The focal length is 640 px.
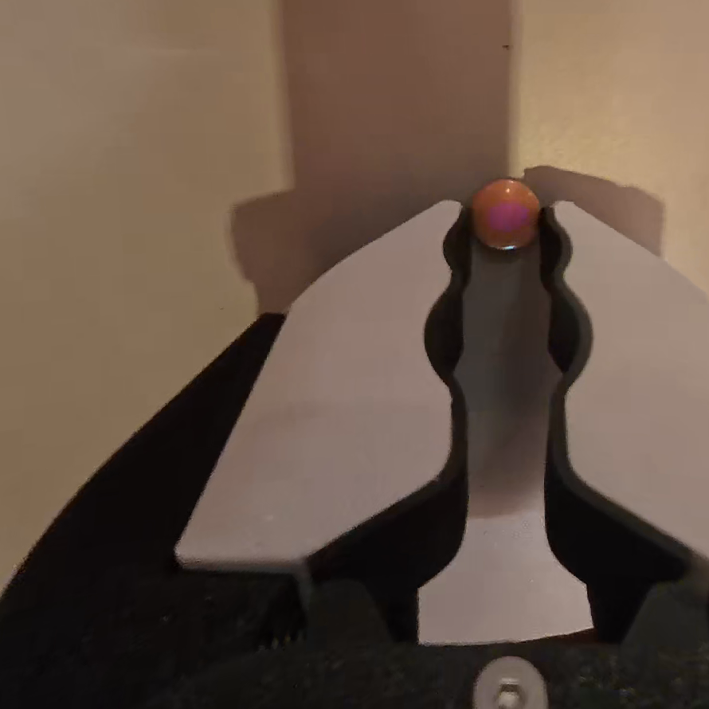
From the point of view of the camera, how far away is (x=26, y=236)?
165 mm

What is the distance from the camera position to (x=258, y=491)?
0.08 m

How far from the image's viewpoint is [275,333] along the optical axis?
0.10m

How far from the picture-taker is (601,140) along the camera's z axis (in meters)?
0.13

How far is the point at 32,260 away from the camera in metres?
0.17

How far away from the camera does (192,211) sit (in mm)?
155

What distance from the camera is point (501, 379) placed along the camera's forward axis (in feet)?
0.51

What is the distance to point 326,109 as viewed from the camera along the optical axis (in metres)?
0.14

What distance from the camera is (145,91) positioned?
14.5 cm

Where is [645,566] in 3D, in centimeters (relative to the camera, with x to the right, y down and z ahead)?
(3.1, 2.2, 6.6)
